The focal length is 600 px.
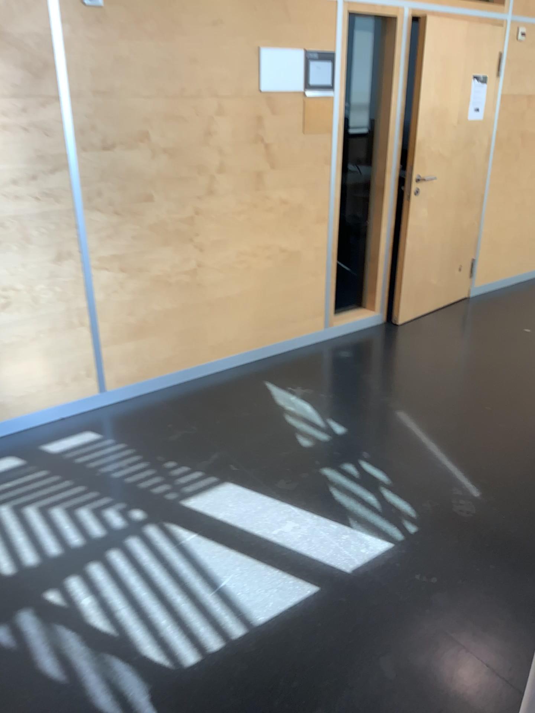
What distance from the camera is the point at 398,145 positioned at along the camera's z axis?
3.93 meters

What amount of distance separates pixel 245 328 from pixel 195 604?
203 cm

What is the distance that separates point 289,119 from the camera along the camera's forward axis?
3.43m

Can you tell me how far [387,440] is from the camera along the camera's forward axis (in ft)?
9.61

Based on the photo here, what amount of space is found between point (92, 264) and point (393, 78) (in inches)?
89.2

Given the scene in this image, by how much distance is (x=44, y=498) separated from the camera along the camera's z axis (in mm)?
2490

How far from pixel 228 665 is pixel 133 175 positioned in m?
2.24

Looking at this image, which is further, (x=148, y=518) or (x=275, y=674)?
(x=148, y=518)

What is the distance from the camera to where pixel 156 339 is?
338 centimetres

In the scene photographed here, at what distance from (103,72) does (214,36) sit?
25.2 inches

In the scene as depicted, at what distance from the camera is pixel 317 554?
2197 mm

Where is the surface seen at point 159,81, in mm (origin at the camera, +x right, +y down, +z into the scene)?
(-522, -1301, 2898)

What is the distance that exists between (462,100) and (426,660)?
369 cm

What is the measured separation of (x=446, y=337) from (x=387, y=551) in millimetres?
2273

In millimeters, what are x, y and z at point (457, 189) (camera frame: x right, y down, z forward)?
(1421, -1188, 4453)

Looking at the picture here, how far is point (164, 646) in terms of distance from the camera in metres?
1.83

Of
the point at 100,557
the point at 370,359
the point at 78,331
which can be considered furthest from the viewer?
the point at 370,359

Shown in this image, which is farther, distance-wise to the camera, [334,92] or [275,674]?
[334,92]

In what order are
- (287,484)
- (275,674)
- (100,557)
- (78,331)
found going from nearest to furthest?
(275,674)
(100,557)
(287,484)
(78,331)

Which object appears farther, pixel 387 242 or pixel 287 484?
pixel 387 242

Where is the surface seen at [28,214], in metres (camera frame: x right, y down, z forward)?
(-1.09, -0.61, 2.73)

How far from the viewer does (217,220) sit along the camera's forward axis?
11.0ft

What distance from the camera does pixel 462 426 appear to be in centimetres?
303
